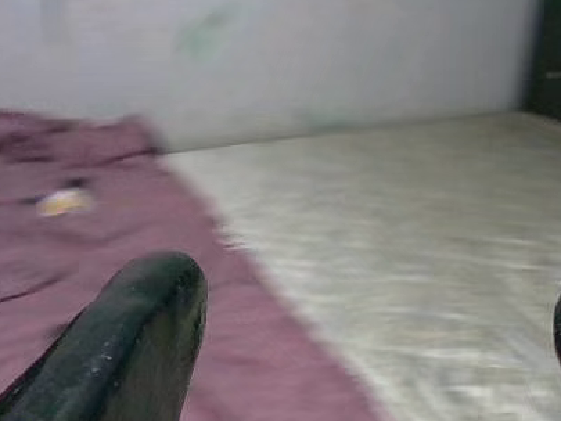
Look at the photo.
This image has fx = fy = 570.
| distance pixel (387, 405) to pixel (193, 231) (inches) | 17.9 |
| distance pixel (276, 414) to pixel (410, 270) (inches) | 15.6 |
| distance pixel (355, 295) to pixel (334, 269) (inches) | 3.1 |
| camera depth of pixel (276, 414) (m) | 0.571 |
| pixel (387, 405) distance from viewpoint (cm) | 61.4 |
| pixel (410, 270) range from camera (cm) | 88.5 |
